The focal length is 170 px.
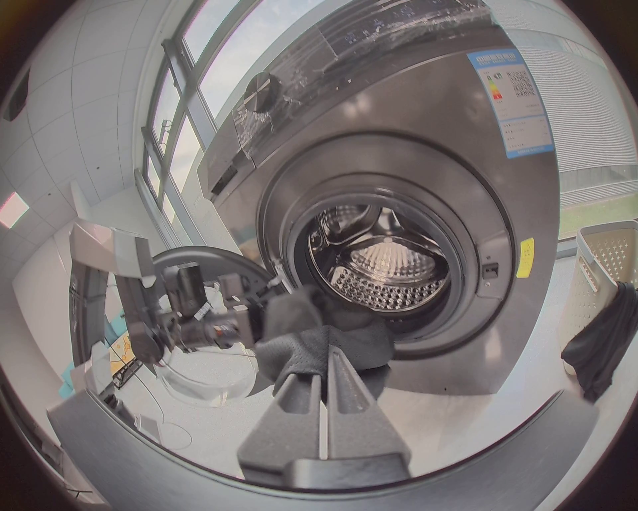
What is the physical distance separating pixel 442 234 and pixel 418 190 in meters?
0.06

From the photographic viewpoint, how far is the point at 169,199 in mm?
1919

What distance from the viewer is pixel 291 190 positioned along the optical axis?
0.26 metres

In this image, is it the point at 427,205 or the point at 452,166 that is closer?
the point at 452,166

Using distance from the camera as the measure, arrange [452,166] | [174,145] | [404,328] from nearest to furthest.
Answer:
1. [452,166]
2. [404,328]
3. [174,145]

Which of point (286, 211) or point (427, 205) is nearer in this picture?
point (427, 205)

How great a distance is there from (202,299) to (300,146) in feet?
0.81

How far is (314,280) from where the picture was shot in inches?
16.44

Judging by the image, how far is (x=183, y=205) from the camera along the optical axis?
6.694 ft

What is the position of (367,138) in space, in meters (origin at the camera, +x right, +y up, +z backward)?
(0.053, 0.129, -0.165)

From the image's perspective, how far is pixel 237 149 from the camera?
24.3 cm

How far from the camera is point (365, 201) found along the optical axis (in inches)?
8.24

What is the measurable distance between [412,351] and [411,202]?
1.050 ft

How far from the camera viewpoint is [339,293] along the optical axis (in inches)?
17.40

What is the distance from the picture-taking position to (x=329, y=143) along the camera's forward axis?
188 mm

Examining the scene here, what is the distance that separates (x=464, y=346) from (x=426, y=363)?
108 millimetres

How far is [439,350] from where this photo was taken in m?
0.28

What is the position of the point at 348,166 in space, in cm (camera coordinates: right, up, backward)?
(3.6, 10.9, -19.8)

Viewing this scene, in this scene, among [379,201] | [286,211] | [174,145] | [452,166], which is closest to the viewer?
[452,166]

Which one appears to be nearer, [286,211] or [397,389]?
[286,211]

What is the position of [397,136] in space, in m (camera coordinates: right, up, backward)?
(0.081, 0.124, -0.149)

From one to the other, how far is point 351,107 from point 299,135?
2.96 inches

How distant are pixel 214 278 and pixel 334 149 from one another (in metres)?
0.33
